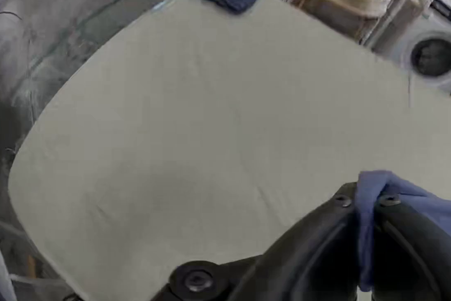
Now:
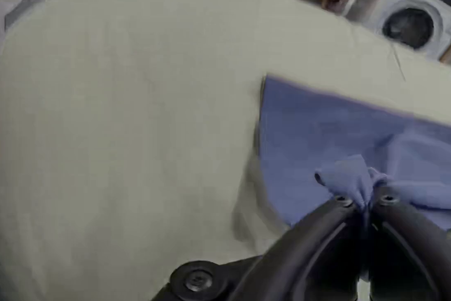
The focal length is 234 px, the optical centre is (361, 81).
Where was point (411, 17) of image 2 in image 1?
[438, 45]
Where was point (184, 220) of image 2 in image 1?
[252, 190]
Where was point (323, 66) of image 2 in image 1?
[347, 98]
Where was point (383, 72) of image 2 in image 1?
[393, 105]
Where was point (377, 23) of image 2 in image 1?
[404, 50]
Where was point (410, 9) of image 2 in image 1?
[437, 39]
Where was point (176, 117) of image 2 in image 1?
[250, 131]
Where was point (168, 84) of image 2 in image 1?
[245, 108]
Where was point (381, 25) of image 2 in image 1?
[409, 51]
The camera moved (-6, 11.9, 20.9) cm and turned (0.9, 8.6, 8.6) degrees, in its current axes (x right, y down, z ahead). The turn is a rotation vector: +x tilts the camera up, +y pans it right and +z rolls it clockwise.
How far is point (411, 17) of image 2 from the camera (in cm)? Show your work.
Same point in image 1: (438, 45)
Lens distortion: small
Corrected for the turn = (438, 45) rotated by (-0.9, -8.6, -8.6) degrees = (395, 42)
Disparity in y = 42 - 17 = 25 px
Pixels from centre = 42 - 81 = -39 px
Depth = (focal length · move down - pixels from centre · move ahead) / disparity = (234 · 11.9 - (-39) · 20.9) / 25 = (2784.6 - (-815.1)) / 25 = 3599.7 / 25 = 144.0 cm
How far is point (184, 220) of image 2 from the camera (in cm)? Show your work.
Same point in image 1: (252, 190)
Lens distortion: too large to triangulate
Estimated depth ≈ 17.6 cm
